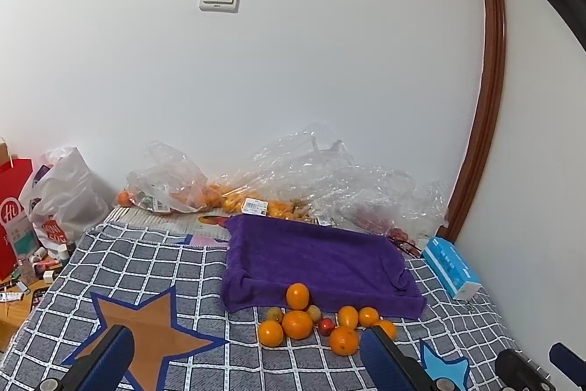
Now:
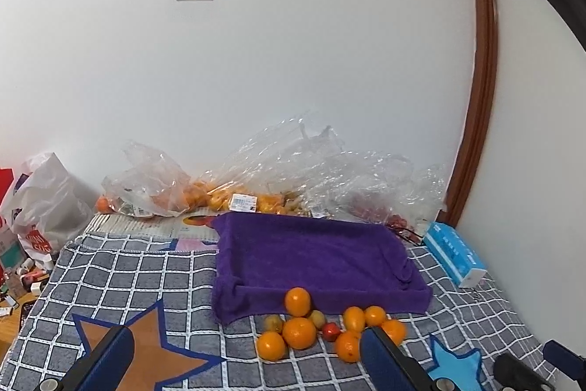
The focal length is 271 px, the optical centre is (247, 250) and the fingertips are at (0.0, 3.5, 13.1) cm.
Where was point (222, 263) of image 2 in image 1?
[232, 258]
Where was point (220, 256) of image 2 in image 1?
[231, 252]
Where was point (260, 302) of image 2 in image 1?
[264, 295]
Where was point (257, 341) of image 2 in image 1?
[258, 328]
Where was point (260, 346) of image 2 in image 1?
[260, 333]
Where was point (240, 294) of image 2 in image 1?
[247, 286]
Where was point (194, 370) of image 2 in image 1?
[199, 349]
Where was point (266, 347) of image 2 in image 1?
[266, 333]
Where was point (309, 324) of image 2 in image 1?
[306, 317]
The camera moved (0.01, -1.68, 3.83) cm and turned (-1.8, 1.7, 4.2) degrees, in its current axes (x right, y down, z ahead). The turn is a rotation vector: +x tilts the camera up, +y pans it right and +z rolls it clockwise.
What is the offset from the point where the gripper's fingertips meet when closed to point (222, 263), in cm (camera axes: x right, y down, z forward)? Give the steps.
Same point in image 1: (232, 258)
Lens distortion: small
Corrected for the turn = (232, 258) rotated by (1.8, -1.7, -4.2) degrees = (224, 251)
Parallax in y = 251 - 263 = -12 px
Pixels from centre = 251 - 250 = 1 px
Depth = (focal length · move down - pixels from centre · move ahead) / parallax = (271 · (-1.68) - 1 · 3.83) / (-12) = (-455.28 - 3.83) / (-12) = -459.11 / (-12) = 38.3 cm
Right of the camera = (x - centre x) · depth / focal length = (222 - 247) · 38.3 / 271 = -3.5 cm
Down from the camera = (y - centre y) · depth / focal length = (263 - 250) · 38.3 / 271 = 1.8 cm
From the fingertips = (right, down, depth) - fingertips = (-3.5, 1.8, 38.3) - (0.0, 3.5, 13.1) = (-3.5, -1.7, 25.2) cm
Would closing now pinch that exact spot? no
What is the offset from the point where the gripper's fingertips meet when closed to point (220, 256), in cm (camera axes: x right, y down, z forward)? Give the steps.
Same point in image 1: (231, 252)
Lens distortion: small
Corrected for the turn = (231, 252) rotated by (1.8, -1.7, -4.2) degrees = (223, 245)
Parallax in y = 245 - 256 = -11 px
Pixels from centre = 245 - 250 = -5 px
Depth = (focal length · move down - pixels from centre · move ahead) / parallax = (271 · (-1.68) - (-5) · 3.83) / (-11) = (-455.28 - (-19.15)) / (-11) = -436.13 / (-11) = 39.6 cm
Right of the camera = (x - centre x) · depth / focal length = (220 - 247) · 39.6 / 271 = -3.9 cm
Down from the camera = (y - centre y) · depth / focal length = (256 - 250) · 39.6 / 271 = 0.9 cm
From the fingertips = (right, down, depth) - fingertips = (-3.9, 0.9, 39.6) - (0.0, 3.5, 13.1) = (-3.9, -2.6, 26.5) cm
Would closing now pinch that exact spot? no
